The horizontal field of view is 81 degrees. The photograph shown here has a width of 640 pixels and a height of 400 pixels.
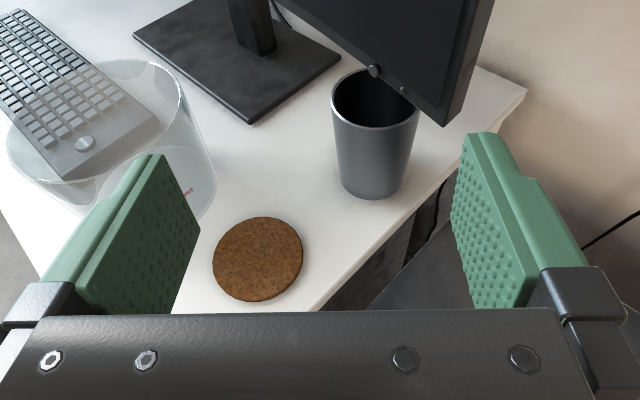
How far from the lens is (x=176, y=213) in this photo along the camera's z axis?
0.130 m

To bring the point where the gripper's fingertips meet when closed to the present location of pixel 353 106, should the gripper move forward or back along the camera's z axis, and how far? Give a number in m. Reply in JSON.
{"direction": "forward", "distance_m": 0.246}

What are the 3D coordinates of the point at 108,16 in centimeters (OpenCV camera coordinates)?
(-36.3, -31.5, 64.8)

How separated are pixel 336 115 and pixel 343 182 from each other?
0.326 feet

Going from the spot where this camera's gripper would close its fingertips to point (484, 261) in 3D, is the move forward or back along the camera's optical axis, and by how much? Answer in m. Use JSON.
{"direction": "back", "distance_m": 0.033}

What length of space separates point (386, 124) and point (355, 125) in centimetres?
9.9

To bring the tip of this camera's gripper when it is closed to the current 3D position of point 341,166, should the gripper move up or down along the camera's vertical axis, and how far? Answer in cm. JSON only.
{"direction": "up", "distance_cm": 3.0}

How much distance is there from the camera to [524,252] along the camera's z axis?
8.0 centimetres

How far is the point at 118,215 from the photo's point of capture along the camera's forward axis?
0.339 feet

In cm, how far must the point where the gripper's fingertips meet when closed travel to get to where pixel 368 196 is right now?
26.7

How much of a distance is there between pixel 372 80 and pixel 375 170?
8.6 centimetres

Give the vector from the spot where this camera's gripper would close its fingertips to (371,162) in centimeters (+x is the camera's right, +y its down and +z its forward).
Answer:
(4.9, -3.0, 21.2)

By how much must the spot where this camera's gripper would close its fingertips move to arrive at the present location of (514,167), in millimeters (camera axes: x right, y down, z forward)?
(53, -4, -32)

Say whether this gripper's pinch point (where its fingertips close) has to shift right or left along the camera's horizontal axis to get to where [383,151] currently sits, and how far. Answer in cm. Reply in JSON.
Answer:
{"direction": "right", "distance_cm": 5.7}

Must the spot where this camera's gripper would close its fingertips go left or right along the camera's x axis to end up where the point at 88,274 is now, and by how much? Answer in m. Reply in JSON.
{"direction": "left", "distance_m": 0.053}

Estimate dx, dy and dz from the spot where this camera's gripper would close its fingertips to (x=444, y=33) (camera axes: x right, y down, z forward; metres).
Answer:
(0.070, -0.087, 0.075)

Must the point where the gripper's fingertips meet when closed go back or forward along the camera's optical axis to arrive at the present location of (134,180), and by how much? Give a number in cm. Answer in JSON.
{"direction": "back", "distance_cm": 1.8}

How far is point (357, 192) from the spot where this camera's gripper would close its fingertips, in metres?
0.266

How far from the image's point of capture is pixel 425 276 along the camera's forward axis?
0.368m

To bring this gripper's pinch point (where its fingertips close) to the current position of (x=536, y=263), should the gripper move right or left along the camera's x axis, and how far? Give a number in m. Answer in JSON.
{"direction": "right", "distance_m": 0.046}
